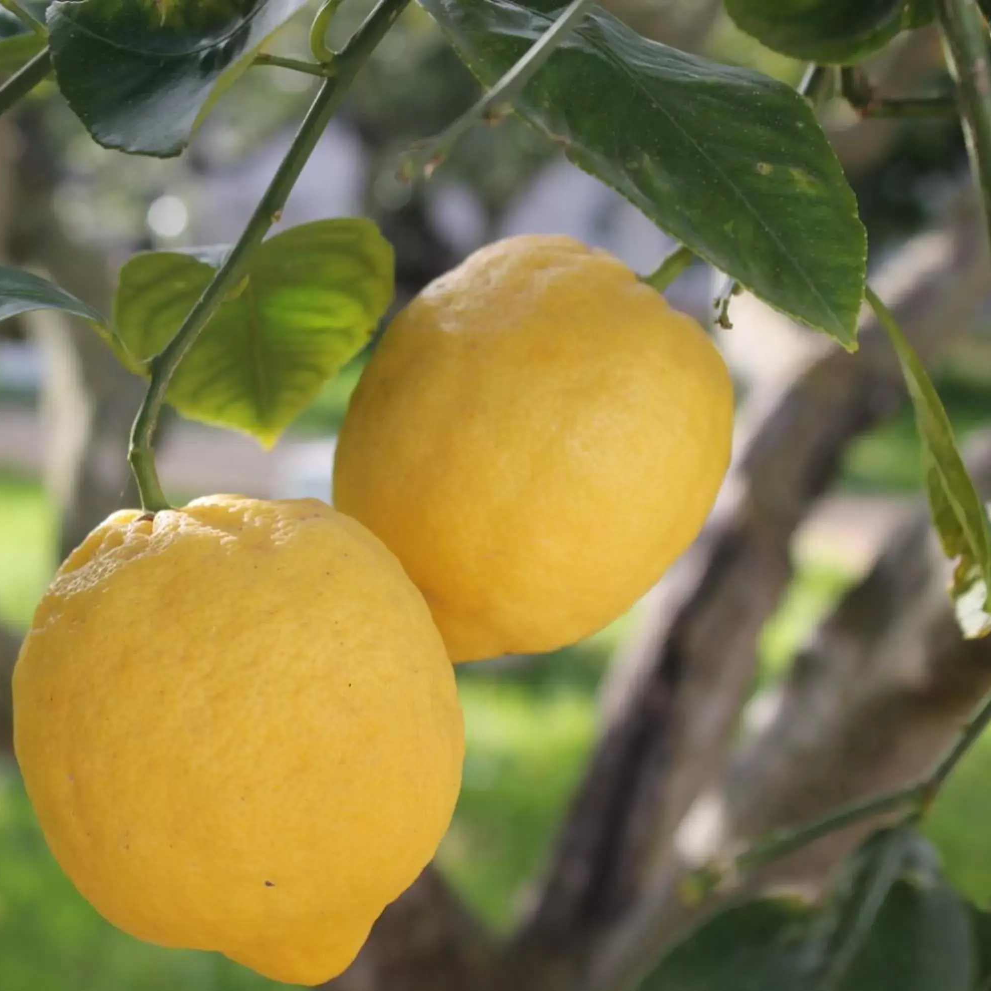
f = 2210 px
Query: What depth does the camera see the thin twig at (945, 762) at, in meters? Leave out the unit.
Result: 0.453
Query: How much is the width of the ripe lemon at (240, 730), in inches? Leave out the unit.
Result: 3.2
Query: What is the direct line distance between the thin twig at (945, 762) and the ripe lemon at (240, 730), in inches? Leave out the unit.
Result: 5.9
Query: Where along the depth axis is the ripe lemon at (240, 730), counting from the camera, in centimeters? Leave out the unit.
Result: 40.5
